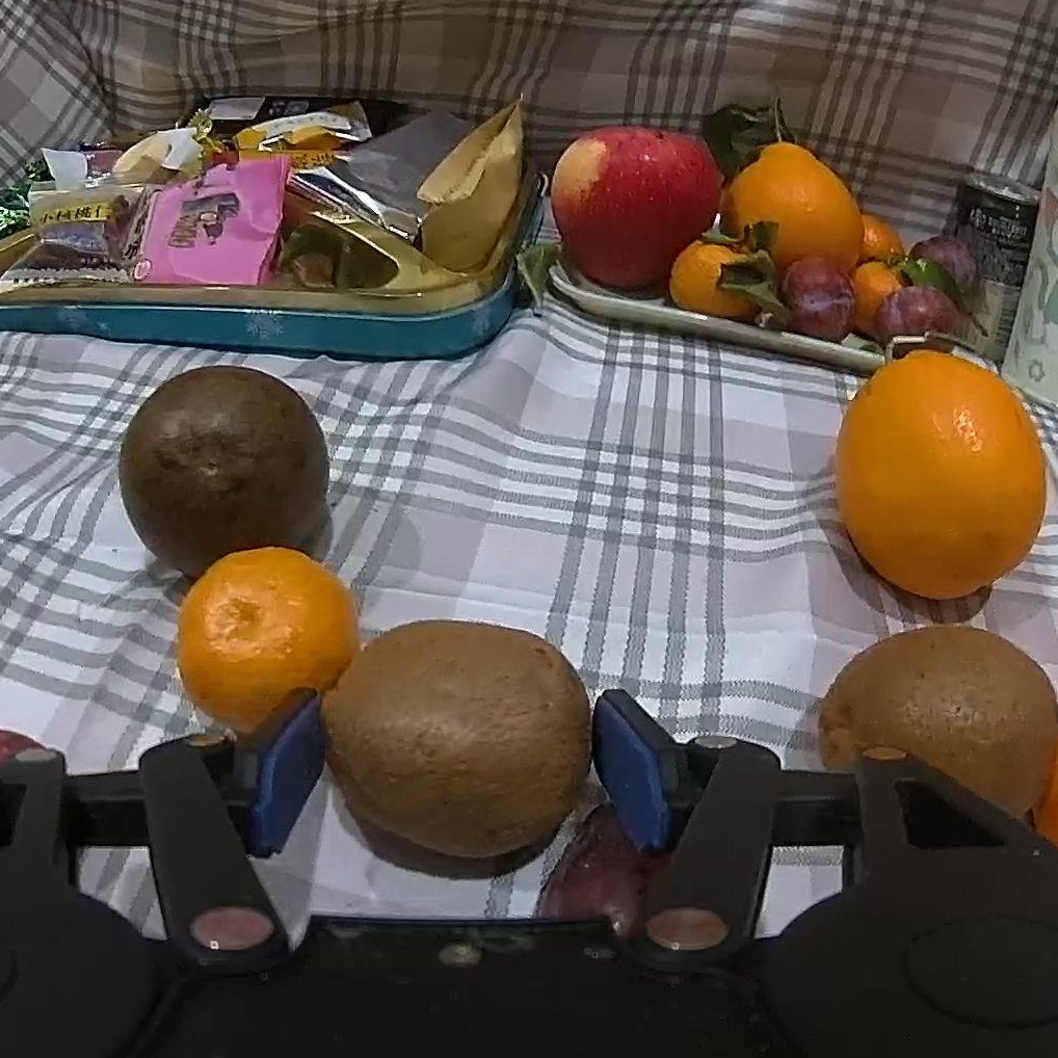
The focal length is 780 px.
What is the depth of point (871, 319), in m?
0.299
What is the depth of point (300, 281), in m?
0.304
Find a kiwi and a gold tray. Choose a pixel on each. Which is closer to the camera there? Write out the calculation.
Kiwi: at (458, 725), depth ≈ 12.6 cm
Gold tray: at (406, 285), depth ≈ 29.0 cm
Compare the depths: 12.6 < 29.0
Closer to the camera: kiwi
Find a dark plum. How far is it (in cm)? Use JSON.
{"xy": [817, 294], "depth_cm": 28.9}
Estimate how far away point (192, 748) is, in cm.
9.7
